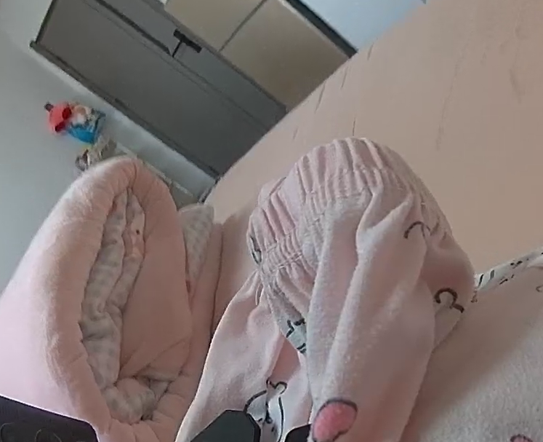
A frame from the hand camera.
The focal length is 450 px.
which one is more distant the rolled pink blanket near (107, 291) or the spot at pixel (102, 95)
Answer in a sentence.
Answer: Between the rolled pink blanket near (107, 291) and the spot at pixel (102, 95), the one lying at greater depth is the spot at pixel (102, 95).
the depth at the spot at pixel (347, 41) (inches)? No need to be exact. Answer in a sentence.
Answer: The camera is separated from the spot at pixel (347, 41) by 64 inches.
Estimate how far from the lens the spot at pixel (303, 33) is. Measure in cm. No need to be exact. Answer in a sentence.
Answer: The spot at pixel (303, 33) lies at roughly 165 centimetres from the camera.
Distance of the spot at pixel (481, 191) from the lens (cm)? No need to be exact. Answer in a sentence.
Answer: In camera coordinates, the spot at pixel (481, 191) has a depth of 42 centimetres.
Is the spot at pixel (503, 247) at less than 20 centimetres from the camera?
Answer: No.
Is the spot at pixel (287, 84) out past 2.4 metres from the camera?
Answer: No.
